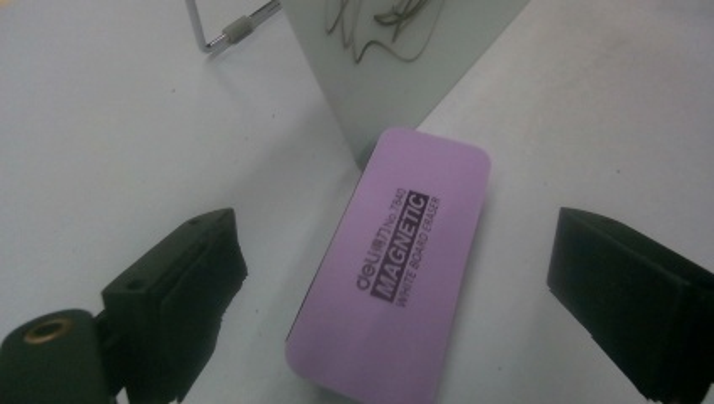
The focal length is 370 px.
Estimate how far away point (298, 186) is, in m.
0.19
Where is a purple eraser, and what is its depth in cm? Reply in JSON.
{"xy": [367, 339], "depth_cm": 12.3}
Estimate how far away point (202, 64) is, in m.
0.23
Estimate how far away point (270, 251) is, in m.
0.17
